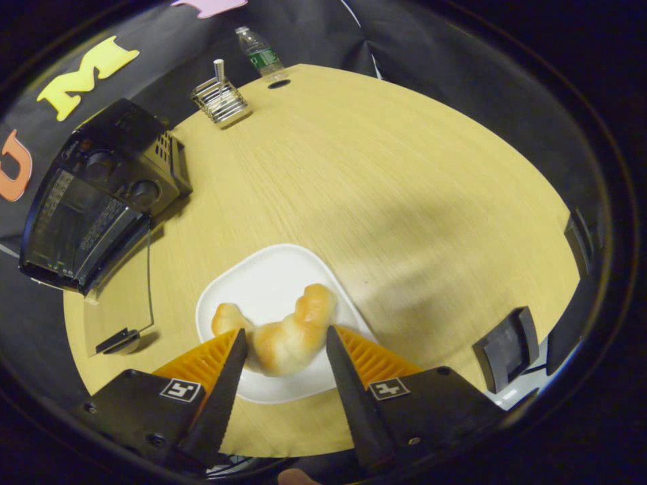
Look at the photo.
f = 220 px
Which of the two, the spot at [426, 372] or the spot at [390, 102], is further from the camera? -> The spot at [390, 102] is deeper.
i need the depth for the spot at [416, 157] -> Estimated at 0.191 meters.
Hey, which is nearer the camera, the spot at [296, 122] or the spot at [385, 279]? -> The spot at [385, 279] is closer.
How far is it from the spot at [332, 89] over to the spot at [390, 102]? -> I get 0.113 meters.
Camera distance of the spot at [332, 89]? -> That's 0.280 meters.
Say the depth of the spot at [273, 191]. -> Somewhere near 0.212 meters.
